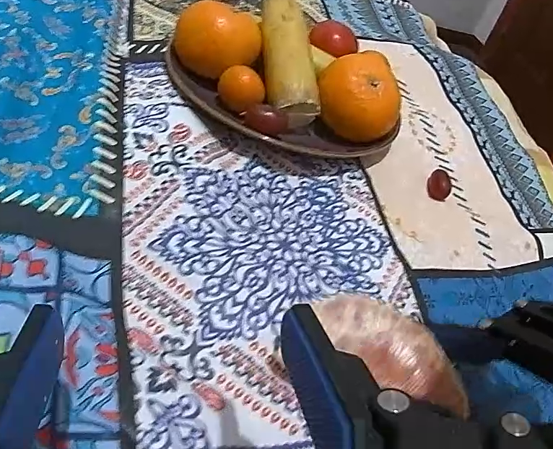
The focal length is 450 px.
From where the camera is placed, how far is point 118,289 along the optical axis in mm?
206

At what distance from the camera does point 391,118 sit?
0.986 feet

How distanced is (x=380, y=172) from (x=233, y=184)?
118 millimetres

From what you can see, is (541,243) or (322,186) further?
(541,243)

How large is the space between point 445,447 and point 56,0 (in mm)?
426

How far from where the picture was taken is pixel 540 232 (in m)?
0.359

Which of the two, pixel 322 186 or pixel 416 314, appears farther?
pixel 322 186

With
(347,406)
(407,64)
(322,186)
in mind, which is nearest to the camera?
(347,406)

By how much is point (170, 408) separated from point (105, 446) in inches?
1.23

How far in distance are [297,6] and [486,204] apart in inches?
8.87

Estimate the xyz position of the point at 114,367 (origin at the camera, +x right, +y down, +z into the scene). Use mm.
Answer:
(-64, 60, 168)

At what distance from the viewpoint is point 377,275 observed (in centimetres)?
26.2

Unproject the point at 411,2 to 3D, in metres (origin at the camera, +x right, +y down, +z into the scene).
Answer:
(0.670, -0.983, 1.799)

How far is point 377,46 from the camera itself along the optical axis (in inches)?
18.32

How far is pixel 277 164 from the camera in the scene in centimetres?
29.8

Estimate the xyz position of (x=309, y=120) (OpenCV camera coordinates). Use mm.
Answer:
(25, -72, 308)

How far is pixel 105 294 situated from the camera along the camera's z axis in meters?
0.198

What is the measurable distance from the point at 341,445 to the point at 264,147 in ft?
0.818

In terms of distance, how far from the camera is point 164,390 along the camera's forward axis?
0.172 meters

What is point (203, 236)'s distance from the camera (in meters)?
0.237

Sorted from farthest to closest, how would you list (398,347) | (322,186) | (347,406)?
(322,186), (398,347), (347,406)

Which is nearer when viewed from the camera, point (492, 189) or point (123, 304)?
point (123, 304)

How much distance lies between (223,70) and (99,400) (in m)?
0.234
